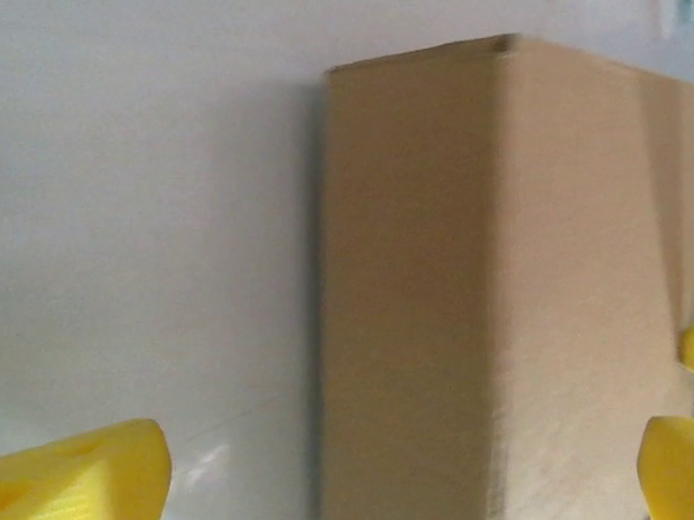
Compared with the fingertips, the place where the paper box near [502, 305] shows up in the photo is higher.
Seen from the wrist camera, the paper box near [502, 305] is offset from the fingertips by 1.9 cm right.
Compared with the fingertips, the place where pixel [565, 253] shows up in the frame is higher.
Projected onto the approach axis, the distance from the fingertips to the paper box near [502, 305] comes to 1.9 cm.
